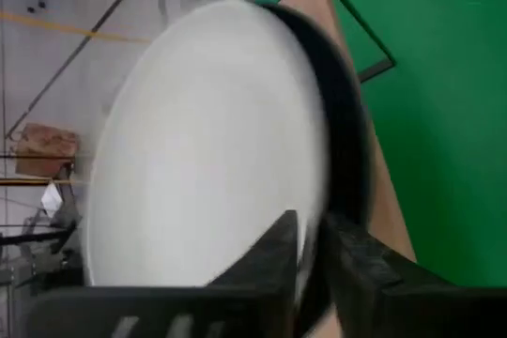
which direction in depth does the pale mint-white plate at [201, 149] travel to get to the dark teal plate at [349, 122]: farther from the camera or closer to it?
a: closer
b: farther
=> a
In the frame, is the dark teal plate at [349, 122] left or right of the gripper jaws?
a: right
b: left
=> a
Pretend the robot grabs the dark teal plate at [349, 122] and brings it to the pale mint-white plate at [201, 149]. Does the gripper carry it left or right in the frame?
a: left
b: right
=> a
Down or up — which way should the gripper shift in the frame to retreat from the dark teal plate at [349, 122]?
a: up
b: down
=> b
